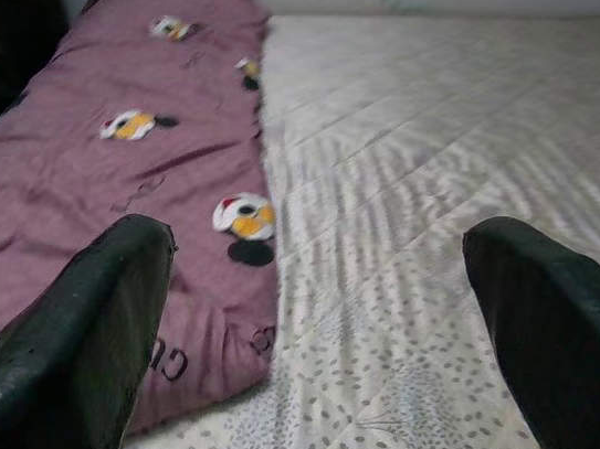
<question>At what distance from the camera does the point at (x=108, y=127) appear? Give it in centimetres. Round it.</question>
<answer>Around 77 cm</answer>
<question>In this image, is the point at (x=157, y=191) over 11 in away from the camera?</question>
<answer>Yep</answer>
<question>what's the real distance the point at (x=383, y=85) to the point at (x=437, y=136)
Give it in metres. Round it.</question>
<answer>Around 0.23 m</answer>
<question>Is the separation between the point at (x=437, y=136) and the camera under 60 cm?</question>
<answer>Nope</answer>
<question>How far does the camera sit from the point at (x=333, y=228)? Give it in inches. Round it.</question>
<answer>Around 24 in</answer>
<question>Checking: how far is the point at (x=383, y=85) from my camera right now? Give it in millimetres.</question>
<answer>Around 983 mm</answer>
